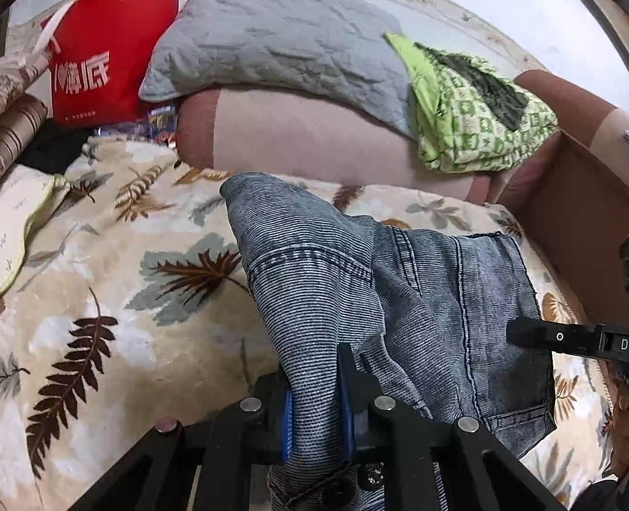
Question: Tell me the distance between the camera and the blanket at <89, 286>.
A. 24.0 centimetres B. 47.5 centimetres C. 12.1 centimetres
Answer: A. 24.0 centimetres

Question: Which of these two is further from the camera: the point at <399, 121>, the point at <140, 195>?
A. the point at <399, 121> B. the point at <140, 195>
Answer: A. the point at <399, 121>

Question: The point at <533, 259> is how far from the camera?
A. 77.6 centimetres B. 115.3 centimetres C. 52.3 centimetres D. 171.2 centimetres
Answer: C. 52.3 centimetres

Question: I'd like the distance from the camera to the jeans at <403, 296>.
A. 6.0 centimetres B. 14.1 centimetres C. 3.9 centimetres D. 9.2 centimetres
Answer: B. 14.1 centimetres

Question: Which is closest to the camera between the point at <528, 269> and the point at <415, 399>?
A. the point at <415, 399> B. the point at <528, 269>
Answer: A. the point at <415, 399>

